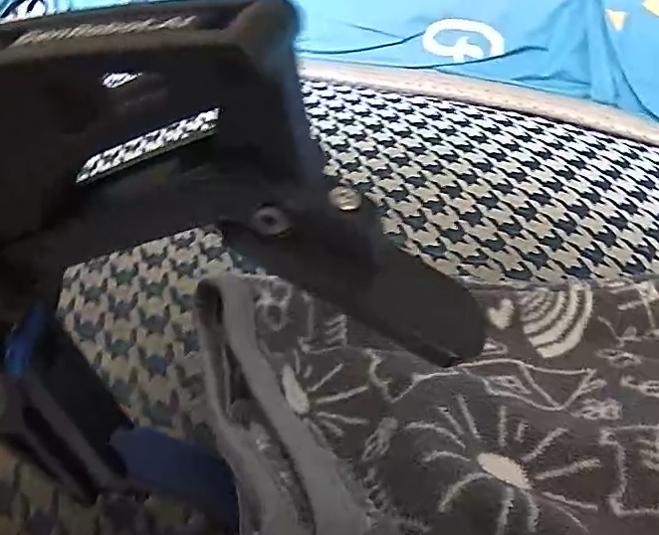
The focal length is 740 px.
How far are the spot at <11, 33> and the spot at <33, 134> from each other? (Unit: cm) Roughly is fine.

Straight-line distance, the spot at <11, 33> to the spot at <33, 134>: 2 cm.

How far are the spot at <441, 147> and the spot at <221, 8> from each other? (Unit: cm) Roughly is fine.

Straight-line distance, the spot at <441, 147> to the spot at <221, 8>: 42 cm.

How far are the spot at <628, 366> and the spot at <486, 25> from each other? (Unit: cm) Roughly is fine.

Straight-line distance, the spot at <628, 366> to the spot at <486, 25>: 45 cm.

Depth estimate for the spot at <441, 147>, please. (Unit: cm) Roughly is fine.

The camera is separated from the spot at <441, 147> by 52 cm.

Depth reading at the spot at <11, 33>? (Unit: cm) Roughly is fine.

The image puts the spot at <11, 33> at a depth of 12 cm.

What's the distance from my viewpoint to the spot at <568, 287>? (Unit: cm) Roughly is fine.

The range from the camera to the spot at <568, 287> is 29 cm.

